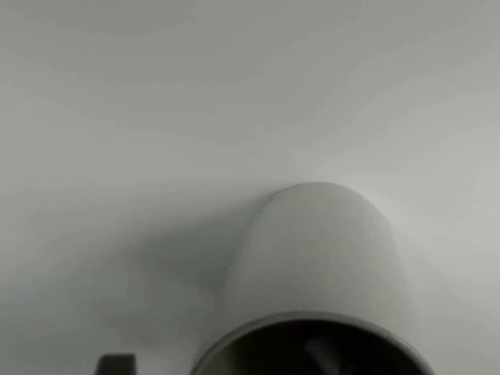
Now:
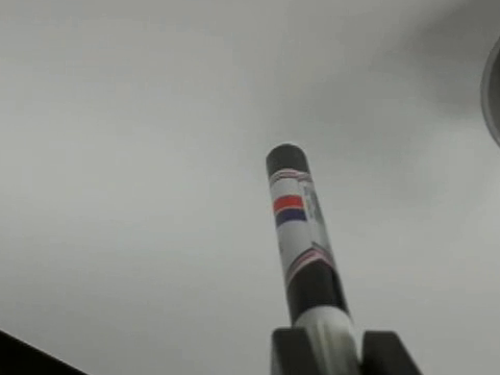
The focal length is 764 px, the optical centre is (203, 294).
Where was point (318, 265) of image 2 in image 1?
moved
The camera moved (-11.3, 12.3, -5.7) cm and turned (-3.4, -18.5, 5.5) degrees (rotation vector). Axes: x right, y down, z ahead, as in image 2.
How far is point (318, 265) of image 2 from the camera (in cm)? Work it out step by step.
In image 1: it moved, so can't triangulate
Depth ≈ 19.4 cm
